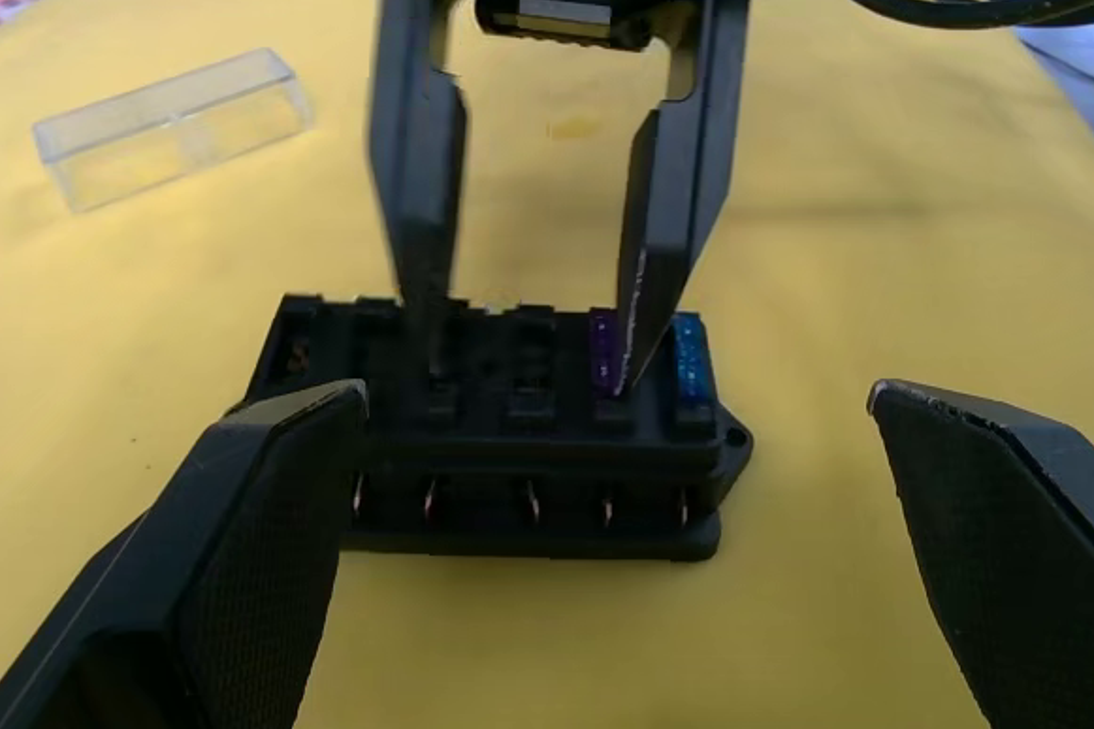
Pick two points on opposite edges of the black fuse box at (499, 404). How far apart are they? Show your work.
Real span: about 4.7 cm
Edge pixels: (492, 554), (504, 313)
Span in the image = sqrt((504 - 492)^2 + (554 - 313)^2) = 241 px
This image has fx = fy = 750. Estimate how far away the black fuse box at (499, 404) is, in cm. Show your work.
Depth = focal length * real span / span in the image = 750 * 4.7 / 241 = 14.6 cm
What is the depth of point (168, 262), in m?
0.236
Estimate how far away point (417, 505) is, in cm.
14.2
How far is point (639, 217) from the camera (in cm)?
13.7
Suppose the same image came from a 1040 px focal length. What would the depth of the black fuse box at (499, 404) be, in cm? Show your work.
Depth = focal length * real span / span in the image = 1040 * 4.7 / 241 = 20.3 cm
